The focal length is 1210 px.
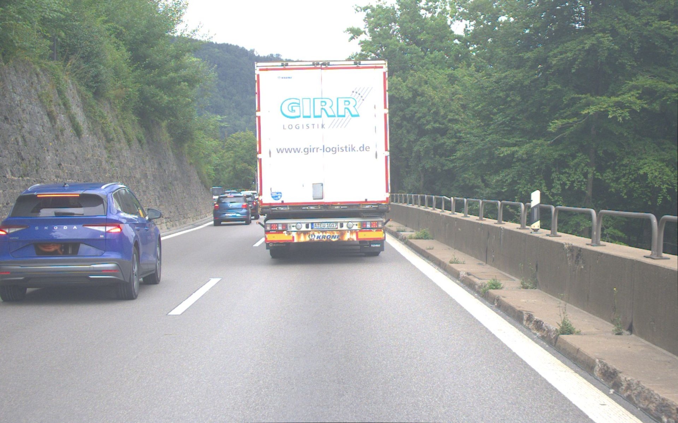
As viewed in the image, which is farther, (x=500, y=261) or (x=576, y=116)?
(x=576, y=116)

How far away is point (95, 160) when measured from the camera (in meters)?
36.0

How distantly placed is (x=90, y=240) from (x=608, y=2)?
5052 cm

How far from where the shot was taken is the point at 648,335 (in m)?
10.8

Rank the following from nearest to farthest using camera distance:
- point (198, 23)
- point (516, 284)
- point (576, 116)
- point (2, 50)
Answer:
point (516, 284) < point (2, 50) < point (198, 23) < point (576, 116)

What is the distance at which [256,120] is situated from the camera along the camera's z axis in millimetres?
22739

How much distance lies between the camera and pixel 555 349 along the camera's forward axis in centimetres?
1135

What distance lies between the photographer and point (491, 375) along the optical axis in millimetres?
9708

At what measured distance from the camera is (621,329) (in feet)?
38.6

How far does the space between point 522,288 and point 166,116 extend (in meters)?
41.9

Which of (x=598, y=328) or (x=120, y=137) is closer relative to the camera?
(x=598, y=328)

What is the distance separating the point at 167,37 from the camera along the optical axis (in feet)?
168

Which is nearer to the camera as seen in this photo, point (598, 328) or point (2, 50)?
point (598, 328)

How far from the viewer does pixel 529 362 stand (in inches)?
407

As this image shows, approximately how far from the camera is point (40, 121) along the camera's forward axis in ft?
99.6

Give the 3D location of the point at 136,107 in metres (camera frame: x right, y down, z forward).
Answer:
(-7.64, -3.79, 46.10)

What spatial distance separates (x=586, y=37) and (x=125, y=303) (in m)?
42.3

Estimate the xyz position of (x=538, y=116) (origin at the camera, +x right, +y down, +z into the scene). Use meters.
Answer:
(9.52, -4.27, 57.13)

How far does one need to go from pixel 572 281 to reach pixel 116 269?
5525 mm

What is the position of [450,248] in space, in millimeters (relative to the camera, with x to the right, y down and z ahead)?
(2470, 893, 26302)

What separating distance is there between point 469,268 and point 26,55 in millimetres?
12314

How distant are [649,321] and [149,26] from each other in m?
40.6

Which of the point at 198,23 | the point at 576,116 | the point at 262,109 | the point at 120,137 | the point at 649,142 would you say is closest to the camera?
the point at 262,109
